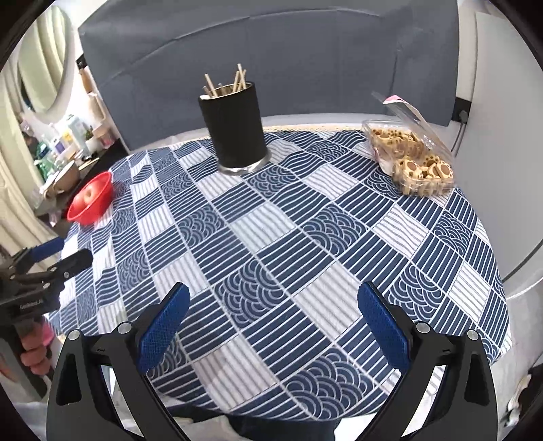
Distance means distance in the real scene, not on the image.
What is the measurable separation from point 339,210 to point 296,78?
15.31 inches

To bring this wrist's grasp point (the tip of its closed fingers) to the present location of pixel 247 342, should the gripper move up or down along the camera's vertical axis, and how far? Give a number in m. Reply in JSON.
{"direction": "down", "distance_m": 0.095}

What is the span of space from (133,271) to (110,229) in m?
0.165

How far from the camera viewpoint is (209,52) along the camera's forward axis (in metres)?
0.389

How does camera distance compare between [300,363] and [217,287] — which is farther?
[217,287]

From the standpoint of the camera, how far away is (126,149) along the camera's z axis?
25.51 inches

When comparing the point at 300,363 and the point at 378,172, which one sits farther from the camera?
the point at 378,172

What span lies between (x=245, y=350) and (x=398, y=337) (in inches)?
7.30

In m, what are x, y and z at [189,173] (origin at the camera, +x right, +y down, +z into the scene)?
(-0.182, -0.118, 0.437)

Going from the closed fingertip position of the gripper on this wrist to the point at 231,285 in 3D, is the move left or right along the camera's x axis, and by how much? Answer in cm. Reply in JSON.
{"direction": "left", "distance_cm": 5.1}

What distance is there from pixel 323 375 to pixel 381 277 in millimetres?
136

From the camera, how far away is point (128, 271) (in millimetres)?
292

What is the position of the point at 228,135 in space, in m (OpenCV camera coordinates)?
(-0.073, -0.158, 0.339)

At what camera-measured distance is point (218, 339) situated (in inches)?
8.36

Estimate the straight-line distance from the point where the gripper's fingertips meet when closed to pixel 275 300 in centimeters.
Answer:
11.8

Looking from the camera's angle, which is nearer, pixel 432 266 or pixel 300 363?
pixel 300 363

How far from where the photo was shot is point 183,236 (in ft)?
1.051

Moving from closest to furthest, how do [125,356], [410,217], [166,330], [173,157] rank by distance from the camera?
[125,356] → [166,330] → [410,217] → [173,157]

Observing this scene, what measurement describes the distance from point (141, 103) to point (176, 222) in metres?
0.495

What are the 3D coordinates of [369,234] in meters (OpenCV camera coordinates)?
(0.138, 0.013, 0.269)

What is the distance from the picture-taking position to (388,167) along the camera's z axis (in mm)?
314

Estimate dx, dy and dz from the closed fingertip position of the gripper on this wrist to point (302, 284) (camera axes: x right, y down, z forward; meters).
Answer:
(0.037, 0.035, 0.114)

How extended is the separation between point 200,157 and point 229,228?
256mm

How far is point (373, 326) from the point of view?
0.281ft

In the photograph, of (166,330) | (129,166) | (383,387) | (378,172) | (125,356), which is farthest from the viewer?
(129,166)

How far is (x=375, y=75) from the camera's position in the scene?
395 millimetres

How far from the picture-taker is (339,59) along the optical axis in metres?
0.381
